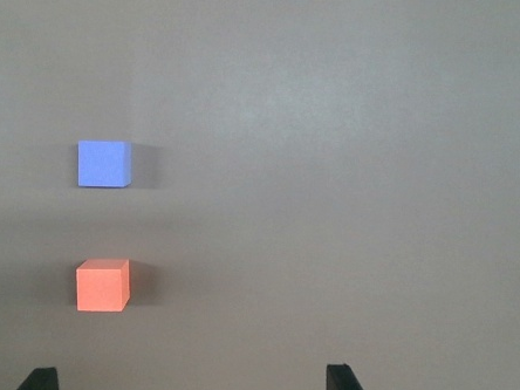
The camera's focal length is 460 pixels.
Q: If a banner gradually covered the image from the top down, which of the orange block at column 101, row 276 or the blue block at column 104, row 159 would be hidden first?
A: the blue block
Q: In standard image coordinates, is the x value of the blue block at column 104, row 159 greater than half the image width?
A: no
